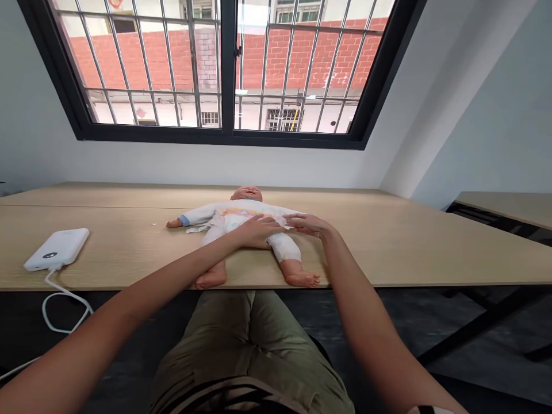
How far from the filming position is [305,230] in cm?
50.6

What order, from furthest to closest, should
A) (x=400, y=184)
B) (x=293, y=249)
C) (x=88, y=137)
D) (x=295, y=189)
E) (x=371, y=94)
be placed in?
(x=295, y=189) → (x=400, y=184) → (x=371, y=94) → (x=88, y=137) → (x=293, y=249)

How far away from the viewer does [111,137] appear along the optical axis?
0.755 meters

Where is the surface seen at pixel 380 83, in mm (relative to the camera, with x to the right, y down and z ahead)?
(450, -728, 896)

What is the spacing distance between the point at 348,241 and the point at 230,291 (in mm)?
912

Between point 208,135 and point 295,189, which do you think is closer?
point 208,135

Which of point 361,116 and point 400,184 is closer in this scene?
point 361,116

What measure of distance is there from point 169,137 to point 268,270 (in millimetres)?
945

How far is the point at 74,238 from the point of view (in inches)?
13.86

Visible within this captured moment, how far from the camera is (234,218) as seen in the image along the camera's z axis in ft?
1.475

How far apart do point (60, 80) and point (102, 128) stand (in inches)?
9.63

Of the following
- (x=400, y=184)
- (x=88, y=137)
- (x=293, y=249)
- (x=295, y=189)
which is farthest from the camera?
(x=295, y=189)

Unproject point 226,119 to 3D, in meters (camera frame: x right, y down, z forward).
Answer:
(-0.238, -0.545, 0.825)

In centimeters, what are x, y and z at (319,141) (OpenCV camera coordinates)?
(24.2, -49.6, 110.4)

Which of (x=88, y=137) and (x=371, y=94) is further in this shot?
(x=371, y=94)

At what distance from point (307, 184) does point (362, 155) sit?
1.284 ft

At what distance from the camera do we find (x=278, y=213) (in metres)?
0.538

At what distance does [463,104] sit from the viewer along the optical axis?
2.779 feet

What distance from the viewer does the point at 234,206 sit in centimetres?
50.2

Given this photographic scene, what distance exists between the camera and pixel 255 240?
38.6 cm

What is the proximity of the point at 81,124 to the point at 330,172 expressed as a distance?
138.5 cm

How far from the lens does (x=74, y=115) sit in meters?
0.661

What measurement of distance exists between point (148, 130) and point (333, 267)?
1.049 m
